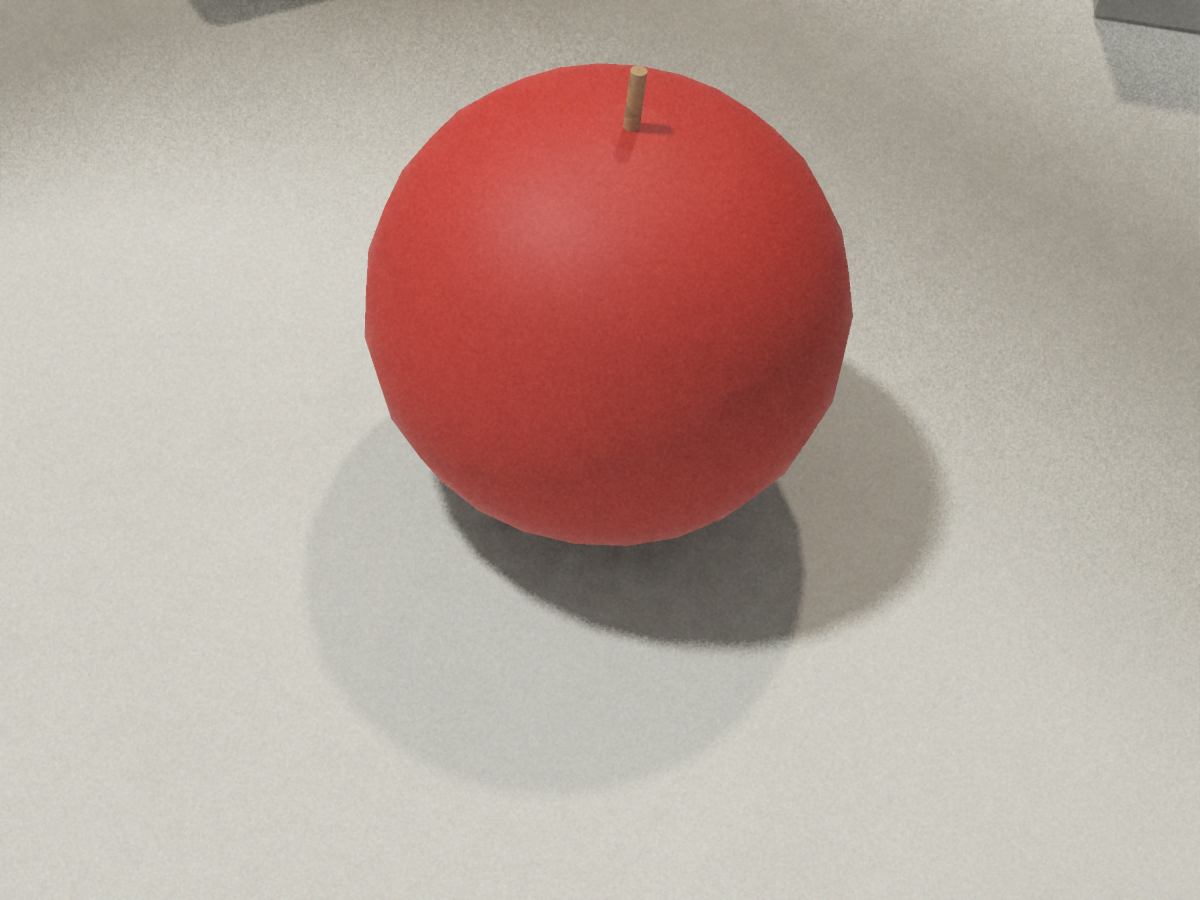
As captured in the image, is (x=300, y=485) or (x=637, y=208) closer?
(x=637, y=208)

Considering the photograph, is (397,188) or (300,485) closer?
(397,188)

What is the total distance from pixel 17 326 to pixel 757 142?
13.9 cm

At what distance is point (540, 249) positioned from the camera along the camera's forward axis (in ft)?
1.063

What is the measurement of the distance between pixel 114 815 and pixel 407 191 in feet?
0.337

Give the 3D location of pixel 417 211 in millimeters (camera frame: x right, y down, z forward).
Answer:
(-27, -36, 338)

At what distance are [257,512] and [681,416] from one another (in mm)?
81

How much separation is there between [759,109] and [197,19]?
4.61 inches

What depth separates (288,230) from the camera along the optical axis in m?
0.420

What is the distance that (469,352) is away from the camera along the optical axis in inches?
12.94

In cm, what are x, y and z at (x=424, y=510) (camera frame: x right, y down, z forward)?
(-2.9, 1.0, 37.4)

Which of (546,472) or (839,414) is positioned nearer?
(546,472)

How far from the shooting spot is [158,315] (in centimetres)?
40.1

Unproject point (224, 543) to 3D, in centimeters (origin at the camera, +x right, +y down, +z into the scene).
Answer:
(-6.1, 1.5, 36.5)

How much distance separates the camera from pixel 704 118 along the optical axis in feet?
1.117

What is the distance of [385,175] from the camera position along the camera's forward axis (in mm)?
434

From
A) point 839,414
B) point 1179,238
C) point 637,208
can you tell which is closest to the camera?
point 637,208

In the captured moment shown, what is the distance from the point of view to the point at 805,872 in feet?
1.087

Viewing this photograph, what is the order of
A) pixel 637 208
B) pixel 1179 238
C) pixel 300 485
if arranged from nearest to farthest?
pixel 637 208 < pixel 300 485 < pixel 1179 238

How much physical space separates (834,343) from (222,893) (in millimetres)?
122

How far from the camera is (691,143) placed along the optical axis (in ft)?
1.099

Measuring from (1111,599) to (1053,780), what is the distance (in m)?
0.041

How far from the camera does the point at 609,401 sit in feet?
1.067
